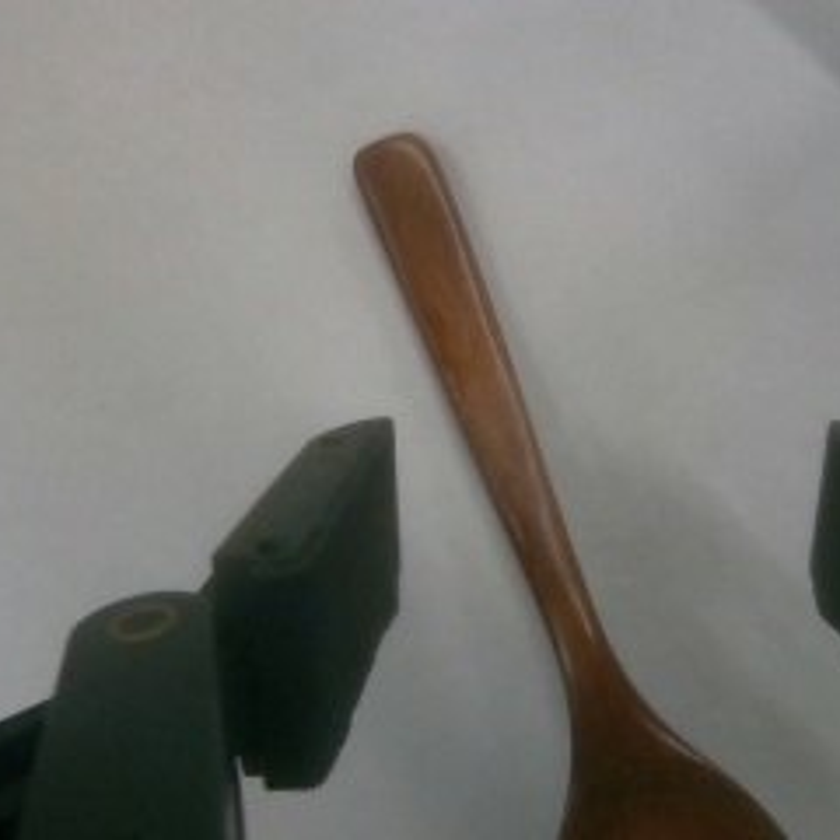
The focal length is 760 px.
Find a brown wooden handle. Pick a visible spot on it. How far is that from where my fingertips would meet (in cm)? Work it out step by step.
Where the fingertips would meet: pixel (598, 478), depth ≈ 11.2 cm
Brown wooden handle: pixel (407, 197), depth ≈ 14.2 cm
Ahead = object depth − fingertip depth = 14.2 − 11.2 = 3.0 cm
Right of the fingertips ≈ -3.3 cm
Down from the fingertips ≈ -5.0 cm
Distance = √(ahead² + right² + down²) = √(3.0² + (-3.3)² + (-5.0)²) = 6.7 cm
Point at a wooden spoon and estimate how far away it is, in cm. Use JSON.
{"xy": [649, 792], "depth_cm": 12.9}
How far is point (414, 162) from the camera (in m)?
0.14
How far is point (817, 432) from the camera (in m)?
0.14
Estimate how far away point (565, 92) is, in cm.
15.1
